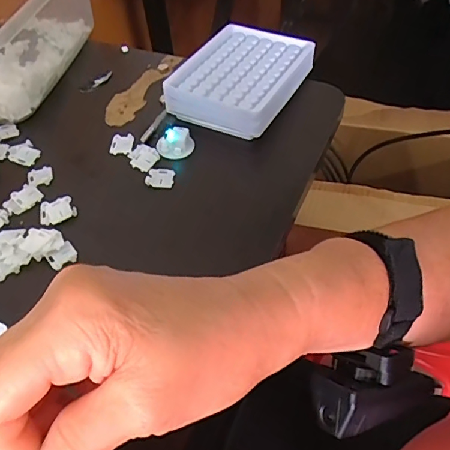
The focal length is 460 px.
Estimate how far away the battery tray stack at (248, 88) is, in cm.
43.7
